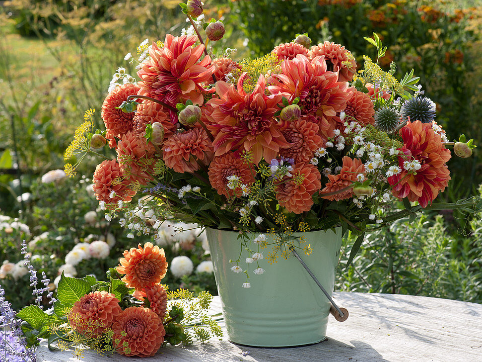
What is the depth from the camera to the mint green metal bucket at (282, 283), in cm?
239.4
